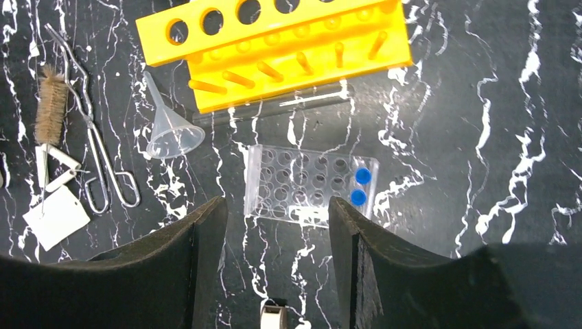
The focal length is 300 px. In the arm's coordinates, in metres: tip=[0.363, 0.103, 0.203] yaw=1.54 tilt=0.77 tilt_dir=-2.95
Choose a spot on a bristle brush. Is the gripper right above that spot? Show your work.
Bristle brush: at (53, 86)
Where the gripper would land: (317, 163)
Offset right in the picture ≈ -0.320 m
Offset up in the picture ≈ 0.090 m
Picture right, in the arm's axes = (cos(yaw), sin(yaw)) = (cos(1.54), sin(1.54)) = (0.031, 1.000)
Picture up, in the arm's axes = (-sin(yaw), cos(yaw)) = (-1.000, 0.031)
Move = offset right · picture right + offset up · picture up = -0.320 · (0.031, 1.000) + 0.090 · (-1.000, 0.031) = (-0.100, -0.317) m
Target = tip + move = (0.363, 0.103) + (-0.100, -0.317) = (0.263, -0.214) m
Length of the move = √((-0.100)² + (-0.317)²) = 0.332 m
Lined up (within 0.02 m)? 0.332 ≥ 0.02, so no
